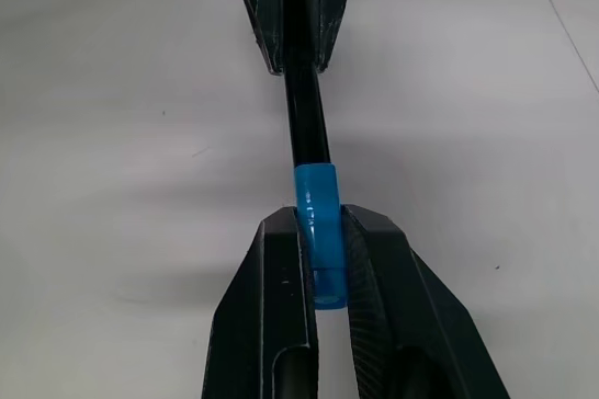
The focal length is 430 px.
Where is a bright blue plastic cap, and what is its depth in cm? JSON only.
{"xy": [316, 198], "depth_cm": 9.6}
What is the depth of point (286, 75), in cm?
12.3
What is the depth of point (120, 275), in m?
0.163
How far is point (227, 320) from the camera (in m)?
0.065
